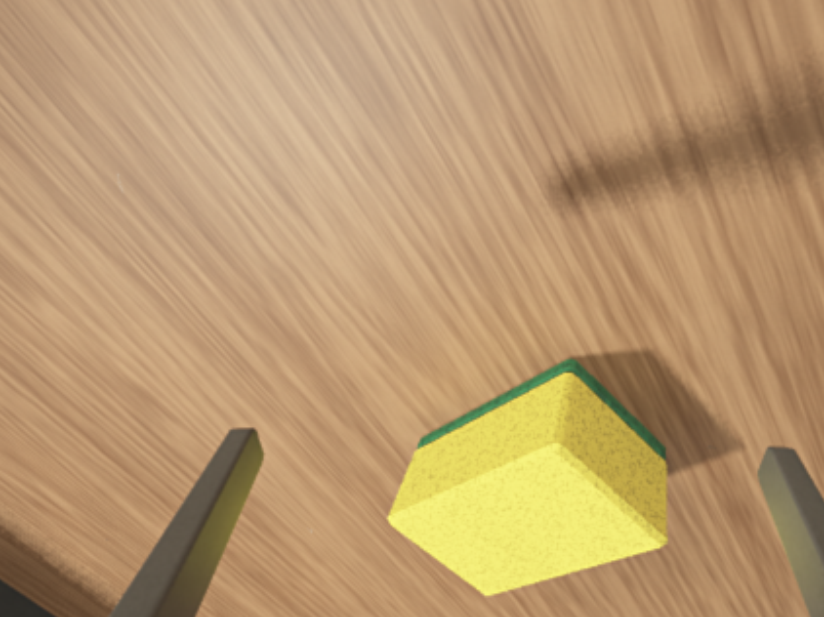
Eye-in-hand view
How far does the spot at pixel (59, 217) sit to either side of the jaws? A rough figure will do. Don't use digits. Seven inches to the left
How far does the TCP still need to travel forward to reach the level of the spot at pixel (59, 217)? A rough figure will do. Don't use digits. Four inches
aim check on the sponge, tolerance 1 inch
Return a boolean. False
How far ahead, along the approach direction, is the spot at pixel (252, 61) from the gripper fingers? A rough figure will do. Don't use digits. Three inches
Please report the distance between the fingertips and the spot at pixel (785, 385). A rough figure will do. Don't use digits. Five inches
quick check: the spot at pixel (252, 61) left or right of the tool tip Left
